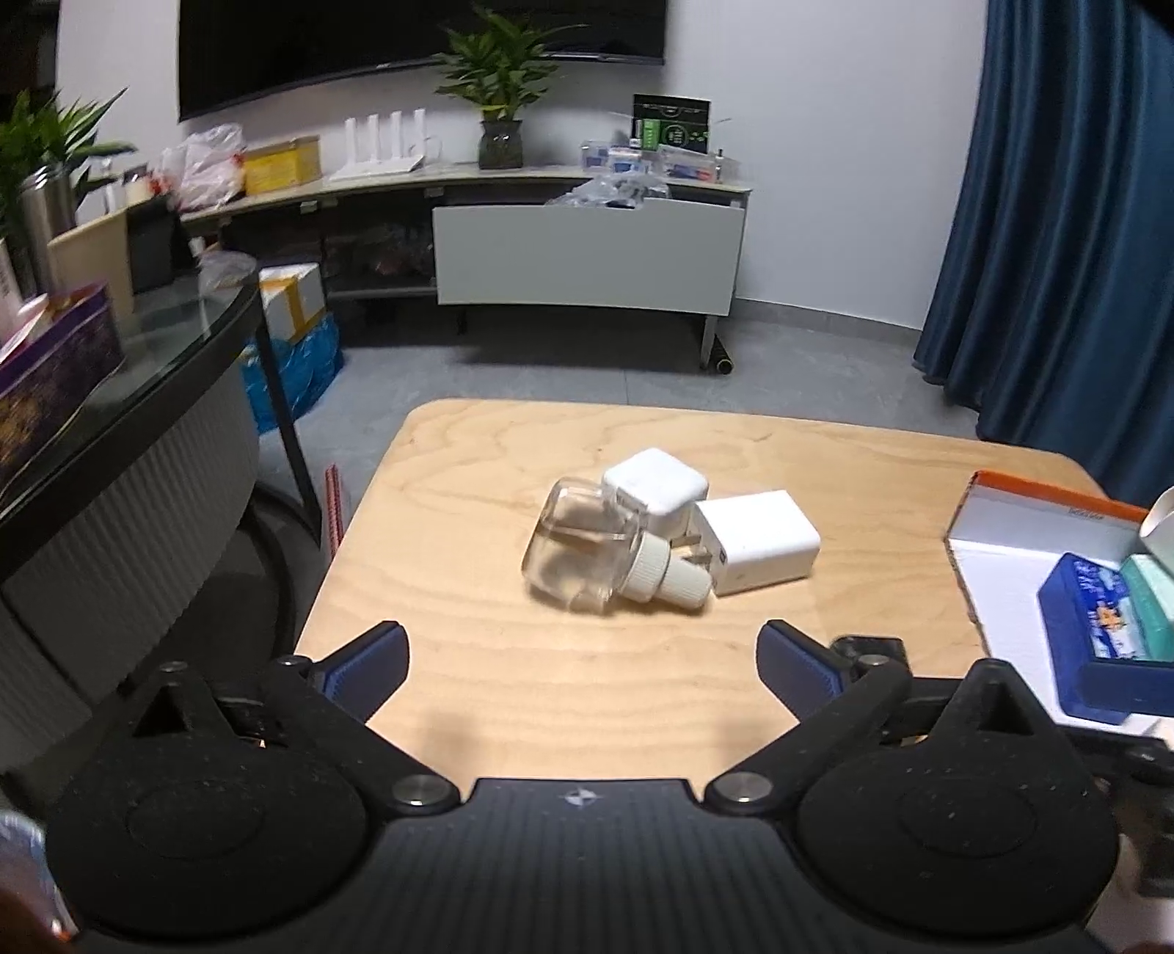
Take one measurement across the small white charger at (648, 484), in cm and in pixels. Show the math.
Physical size ≈ 4.0 cm
Endpoints: (618, 463), (688, 511)
Size in pixels = √((688 - 618)² + (511 - 463)²) = 85 px
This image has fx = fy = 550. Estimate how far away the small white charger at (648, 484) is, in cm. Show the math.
Distance = focal length × physical size / size in pixels = 550 × 4.0 / 85 = 25.9 cm
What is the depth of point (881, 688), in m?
0.081
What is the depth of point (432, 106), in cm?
107.9
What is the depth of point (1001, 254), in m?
0.960
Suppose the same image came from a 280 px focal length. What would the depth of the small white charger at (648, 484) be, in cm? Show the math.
Distance = focal length × physical size / size in pixels = 280 × 4.0 / 85 = 13.2 cm
